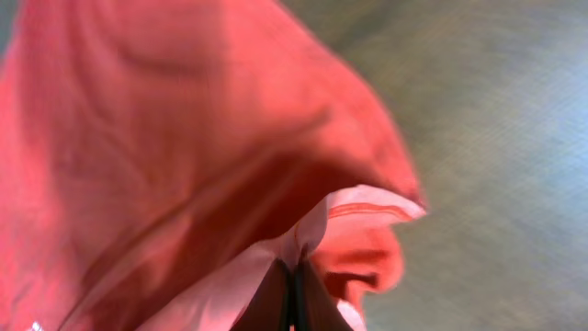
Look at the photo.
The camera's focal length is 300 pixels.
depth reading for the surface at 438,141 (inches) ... 6.4
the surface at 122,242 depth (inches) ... 11.3
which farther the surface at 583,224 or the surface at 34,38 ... surface at 34,38
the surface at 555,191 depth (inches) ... 5.9
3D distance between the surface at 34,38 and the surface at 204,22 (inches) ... 7.3
